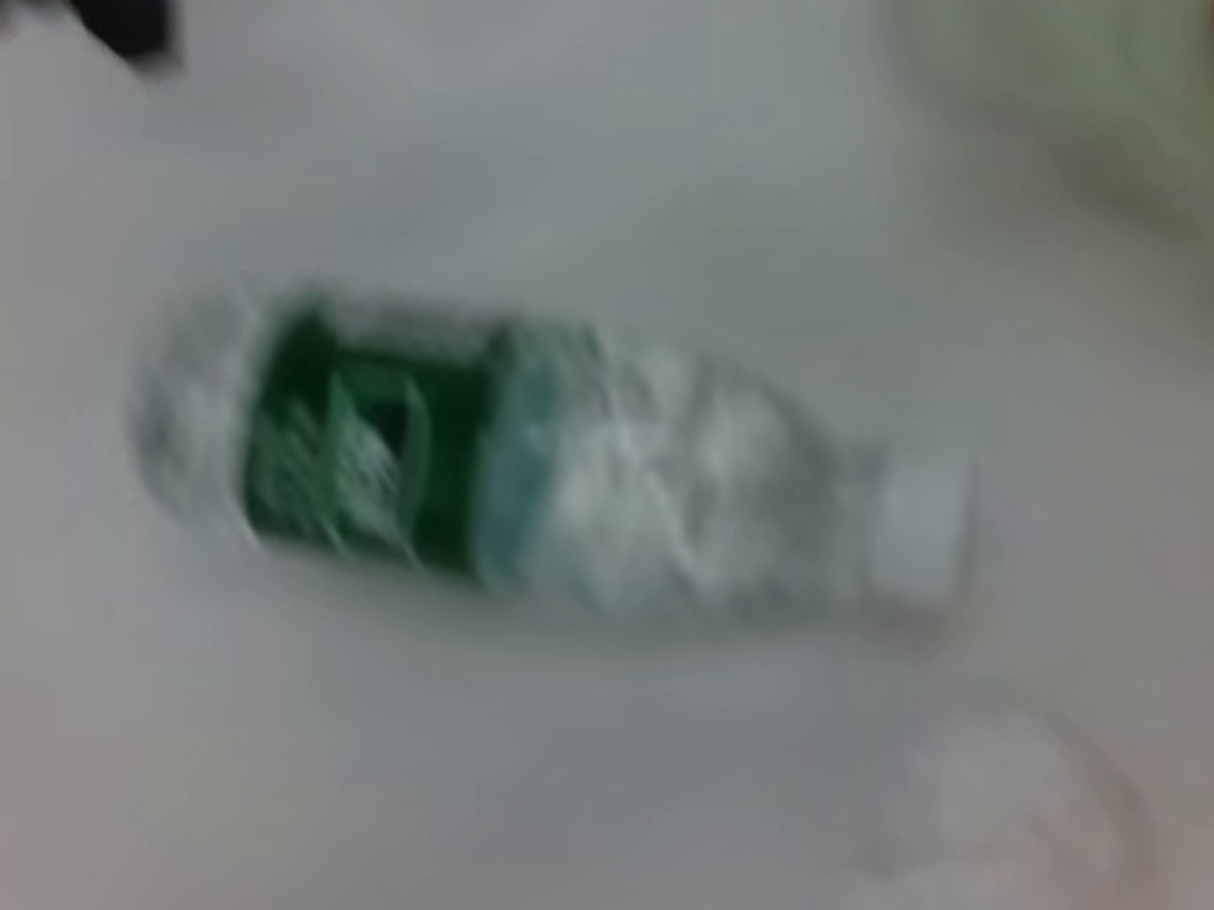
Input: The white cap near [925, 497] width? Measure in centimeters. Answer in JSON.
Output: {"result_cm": 2.2}
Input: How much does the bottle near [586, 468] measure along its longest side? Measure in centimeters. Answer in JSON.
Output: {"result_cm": 18.5}
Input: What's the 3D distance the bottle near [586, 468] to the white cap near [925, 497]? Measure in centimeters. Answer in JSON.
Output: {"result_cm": 7.9}
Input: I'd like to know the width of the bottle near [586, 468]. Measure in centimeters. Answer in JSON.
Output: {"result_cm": 6.1}
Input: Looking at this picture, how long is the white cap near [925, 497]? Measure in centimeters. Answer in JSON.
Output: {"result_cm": 3.4}
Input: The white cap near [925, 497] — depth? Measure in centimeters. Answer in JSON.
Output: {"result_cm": 39.0}
